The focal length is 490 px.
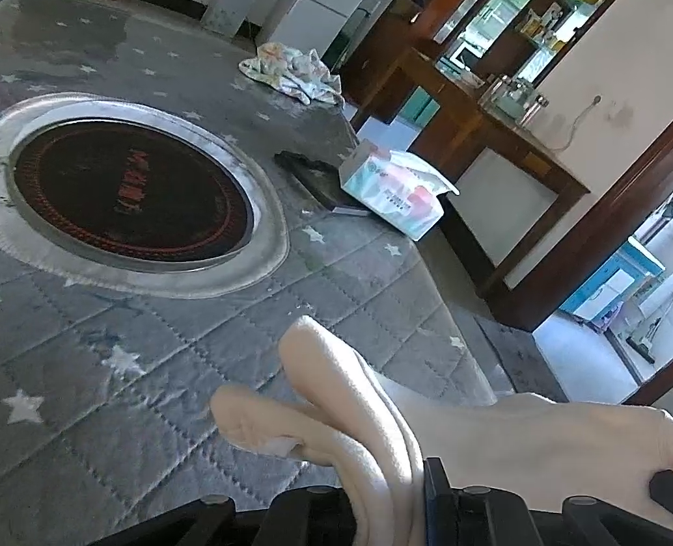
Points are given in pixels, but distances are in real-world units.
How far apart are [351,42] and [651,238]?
303.7 cm

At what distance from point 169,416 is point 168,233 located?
175mm

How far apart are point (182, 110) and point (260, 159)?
12.3cm

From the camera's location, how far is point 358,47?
161.94 inches

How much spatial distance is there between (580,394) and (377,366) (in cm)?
230.2

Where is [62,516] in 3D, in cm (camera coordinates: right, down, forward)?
(-13.0, 10.3, 17.5)

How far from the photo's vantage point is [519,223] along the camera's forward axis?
2.30 metres

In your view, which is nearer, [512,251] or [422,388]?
[422,388]

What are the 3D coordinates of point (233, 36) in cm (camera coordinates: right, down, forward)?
(-91.6, -205.1, 374.2)

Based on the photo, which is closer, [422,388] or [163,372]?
[163,372]

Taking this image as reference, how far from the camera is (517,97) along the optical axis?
2.18 metres

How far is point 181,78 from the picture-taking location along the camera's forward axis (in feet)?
2.08

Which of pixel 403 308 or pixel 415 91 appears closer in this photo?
pixel 403 308

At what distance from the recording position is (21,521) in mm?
161

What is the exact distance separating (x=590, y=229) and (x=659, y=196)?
39.0 centimetres

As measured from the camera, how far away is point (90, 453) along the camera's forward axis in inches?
8.15

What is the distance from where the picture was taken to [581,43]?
7.150 ft

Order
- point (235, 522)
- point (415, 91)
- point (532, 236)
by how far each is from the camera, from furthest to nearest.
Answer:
point (415, 91), point (532, 236), point (235, 522)

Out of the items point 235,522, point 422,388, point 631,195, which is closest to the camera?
point 235,522

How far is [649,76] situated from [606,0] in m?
0.64

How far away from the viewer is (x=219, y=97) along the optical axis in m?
0.64

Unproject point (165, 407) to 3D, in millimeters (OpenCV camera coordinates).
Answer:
(-98, 72, 253)

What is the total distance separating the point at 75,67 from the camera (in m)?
0.51
